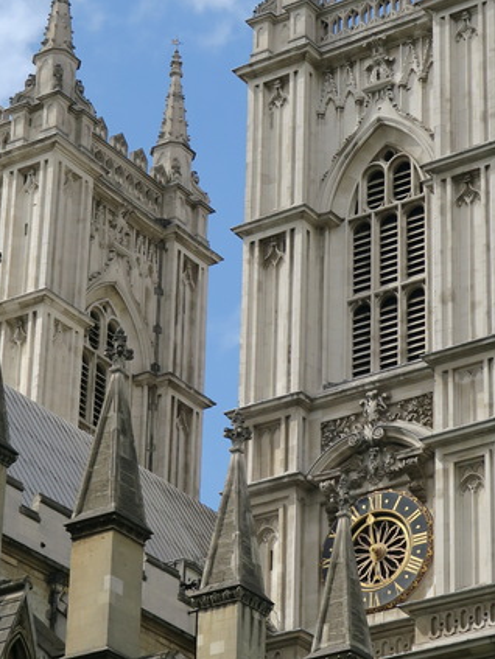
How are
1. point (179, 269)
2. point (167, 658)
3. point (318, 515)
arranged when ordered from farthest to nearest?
point (179, 269) > point (318, 515) > point (167, 658)

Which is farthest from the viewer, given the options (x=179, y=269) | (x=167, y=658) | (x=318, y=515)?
(x=179, y=269)

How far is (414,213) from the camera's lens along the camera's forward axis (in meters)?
49.9

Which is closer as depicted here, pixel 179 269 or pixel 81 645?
pixel 81 645

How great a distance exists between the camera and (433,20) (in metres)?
50.7

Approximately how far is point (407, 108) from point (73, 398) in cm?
1120

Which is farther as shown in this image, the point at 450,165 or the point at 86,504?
the point at 450,165

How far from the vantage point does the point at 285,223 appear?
5060 cm

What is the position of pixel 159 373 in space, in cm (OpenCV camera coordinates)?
(-228, 115, 5923)

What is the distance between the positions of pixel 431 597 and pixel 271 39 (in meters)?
15.8

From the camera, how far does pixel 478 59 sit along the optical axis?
162ft

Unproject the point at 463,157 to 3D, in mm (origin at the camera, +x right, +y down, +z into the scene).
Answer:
(4548, -3628, 48092)

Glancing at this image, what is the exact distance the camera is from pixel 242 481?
39986 mm

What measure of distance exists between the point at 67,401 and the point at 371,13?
11789 millimetres

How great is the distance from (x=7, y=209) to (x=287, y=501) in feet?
45.4

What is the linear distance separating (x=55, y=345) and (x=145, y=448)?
400 cm

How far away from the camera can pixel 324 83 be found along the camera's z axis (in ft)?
173

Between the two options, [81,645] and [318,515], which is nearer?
[81,645]

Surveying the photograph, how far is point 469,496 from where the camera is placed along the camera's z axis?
44.5m

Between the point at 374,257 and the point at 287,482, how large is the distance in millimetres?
5703

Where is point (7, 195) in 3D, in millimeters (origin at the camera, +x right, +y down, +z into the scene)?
(-6073, -3399, 57783)

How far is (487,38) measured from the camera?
4940 centimetres

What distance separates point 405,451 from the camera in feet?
152
